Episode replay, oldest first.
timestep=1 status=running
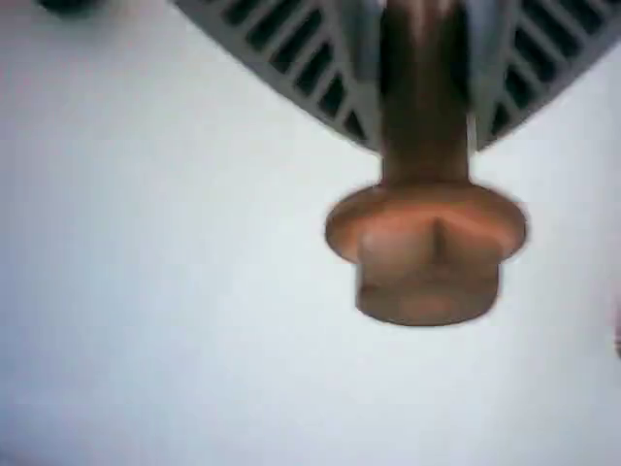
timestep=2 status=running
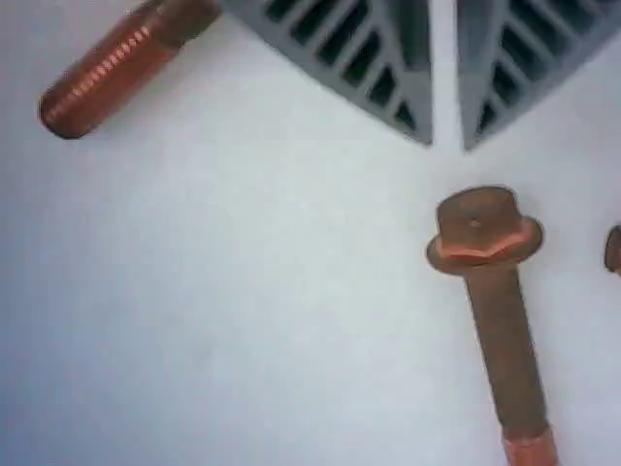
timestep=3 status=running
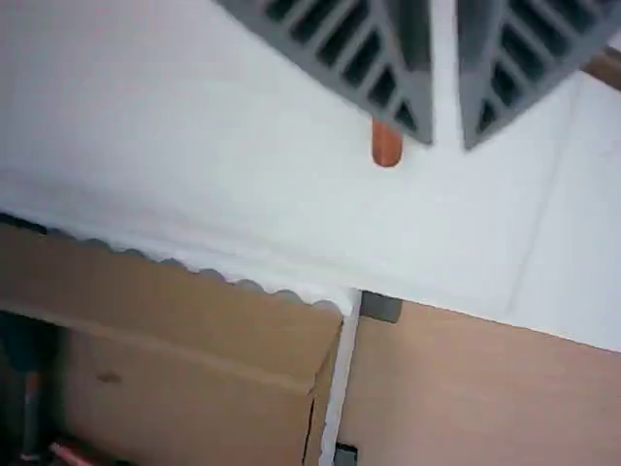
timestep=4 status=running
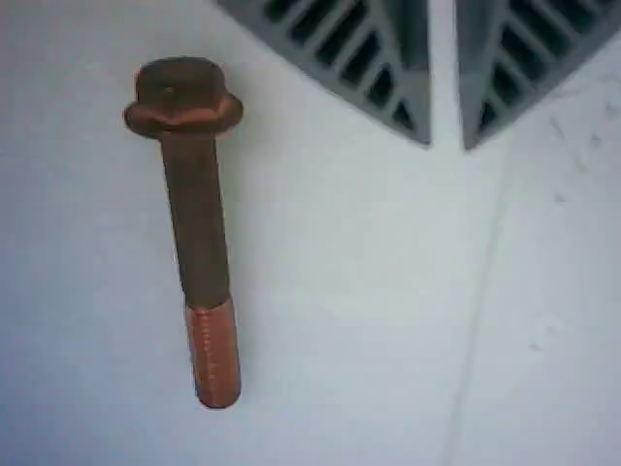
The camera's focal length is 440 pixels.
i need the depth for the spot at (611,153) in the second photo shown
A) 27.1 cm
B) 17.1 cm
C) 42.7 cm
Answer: B) 17.1 cm
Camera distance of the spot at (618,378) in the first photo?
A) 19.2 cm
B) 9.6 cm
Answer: A) 19.2 cm
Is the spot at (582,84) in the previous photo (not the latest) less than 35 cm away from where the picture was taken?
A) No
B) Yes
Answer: B) Yes
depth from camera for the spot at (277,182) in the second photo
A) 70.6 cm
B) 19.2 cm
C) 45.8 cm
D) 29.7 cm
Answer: B) 19.2 cm
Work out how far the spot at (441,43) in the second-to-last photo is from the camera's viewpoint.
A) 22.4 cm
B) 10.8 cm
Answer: A) 22.4 cm
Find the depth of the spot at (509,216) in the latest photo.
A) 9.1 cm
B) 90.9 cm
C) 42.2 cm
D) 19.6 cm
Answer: D) 19.6 cm
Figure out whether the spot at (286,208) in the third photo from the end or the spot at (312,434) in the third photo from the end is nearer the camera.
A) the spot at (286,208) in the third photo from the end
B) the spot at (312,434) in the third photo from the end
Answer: A) the spot at (286,208) in the third photo from the end
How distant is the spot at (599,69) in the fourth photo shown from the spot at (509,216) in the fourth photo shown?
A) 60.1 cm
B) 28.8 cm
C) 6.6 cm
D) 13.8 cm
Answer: C) 6.6 cm
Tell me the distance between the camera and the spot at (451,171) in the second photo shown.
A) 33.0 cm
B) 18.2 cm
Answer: B) 18.2 cm
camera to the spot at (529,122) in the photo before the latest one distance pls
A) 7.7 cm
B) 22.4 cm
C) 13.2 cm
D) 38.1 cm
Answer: B) 22.4 cm
